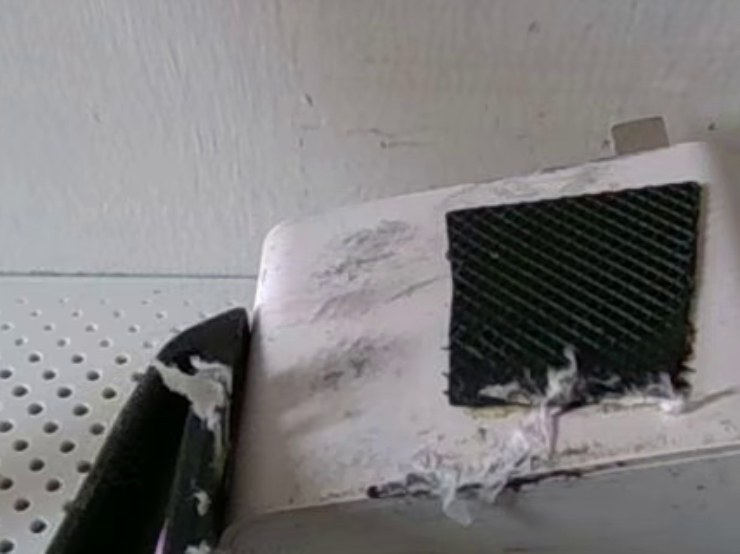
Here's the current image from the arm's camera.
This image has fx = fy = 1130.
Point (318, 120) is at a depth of 15 centimeters.
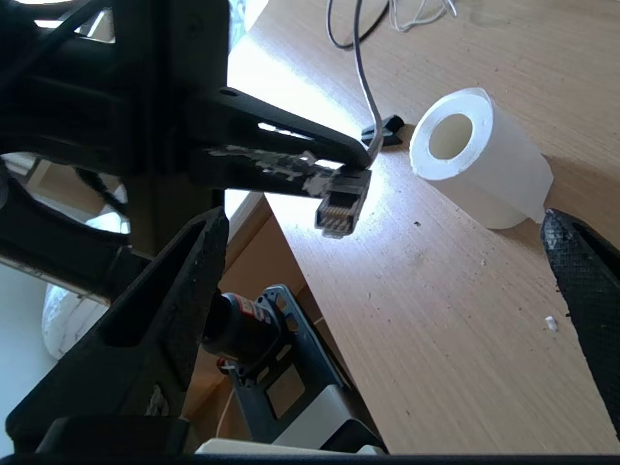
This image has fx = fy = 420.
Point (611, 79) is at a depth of 30 centimeters.
